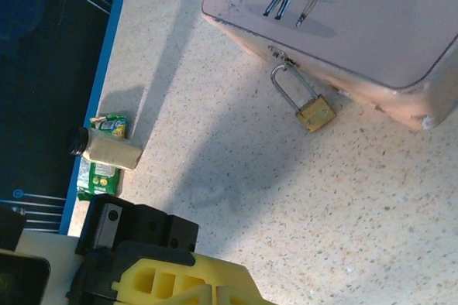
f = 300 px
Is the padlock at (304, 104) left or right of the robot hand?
Right

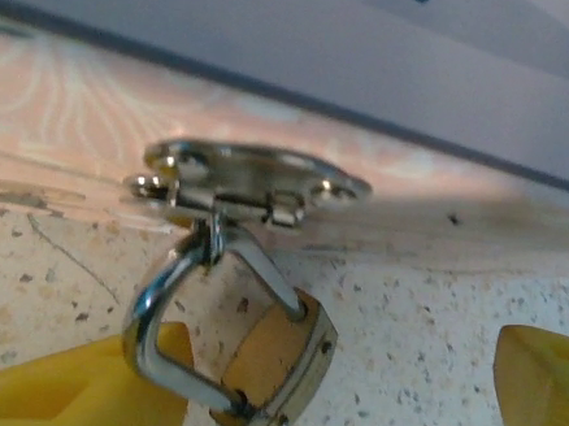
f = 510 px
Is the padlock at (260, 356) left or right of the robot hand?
Left

